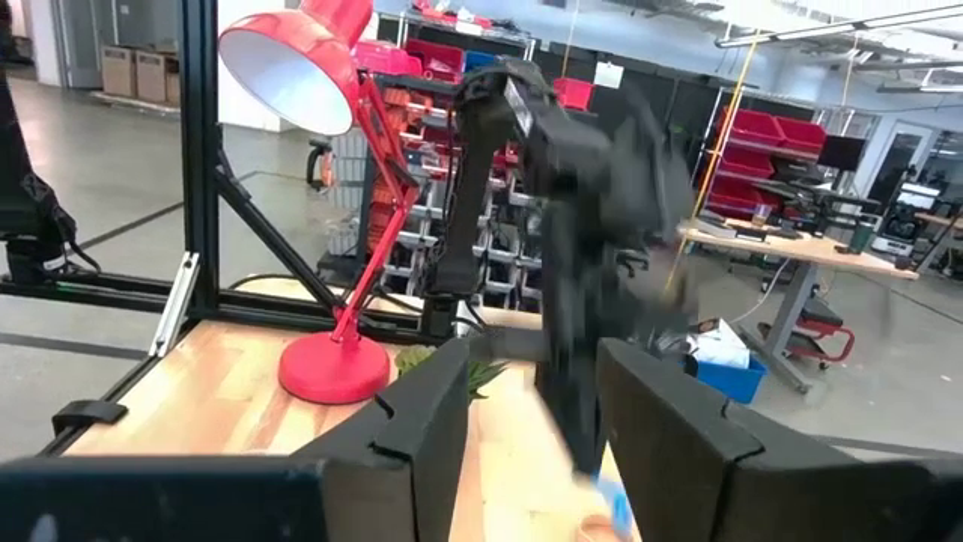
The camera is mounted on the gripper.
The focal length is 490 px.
Robot, how far forward along the gripper's axis is the red lamp from your fingertips? Reply in plain English.
=> Still 33.7 cm.
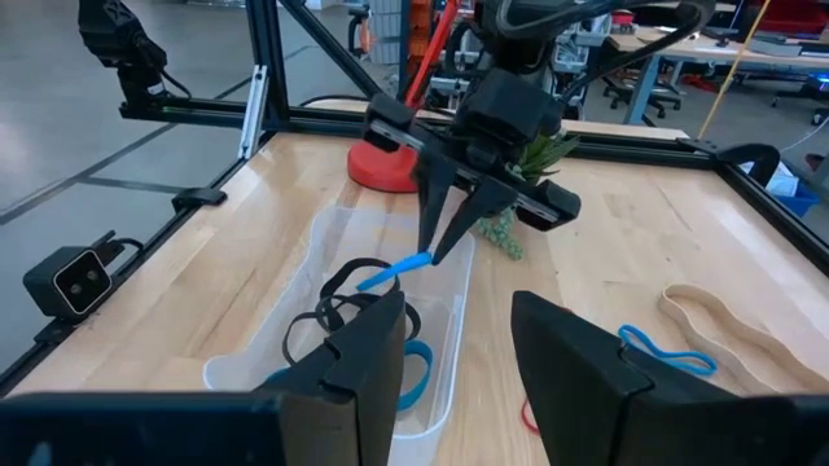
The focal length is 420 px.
Robot, how far forward along the gripper's axis is the small green plant from your fingertips? Reply in plain English.
=> Still 38.6 cm.
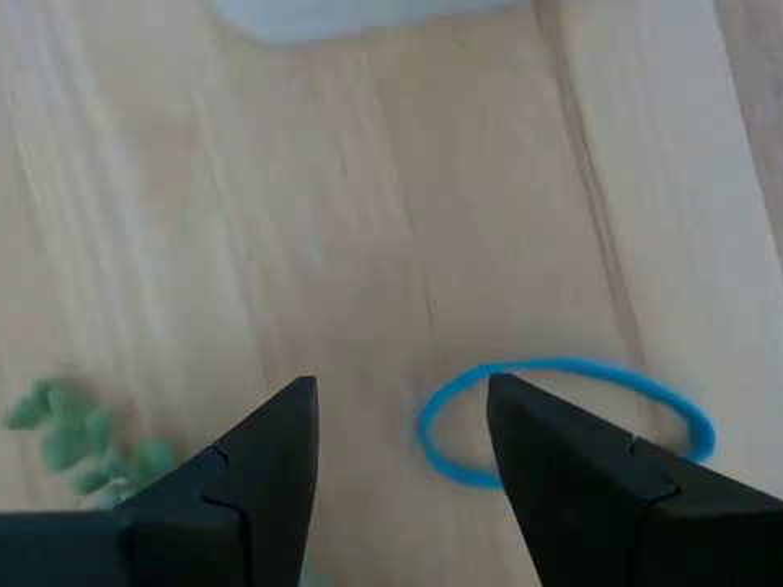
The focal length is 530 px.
Robot, how far forward along the gripper's axis is the small green plant from your fingertips? Reply in plain English.
=> Still 2.4 cm.
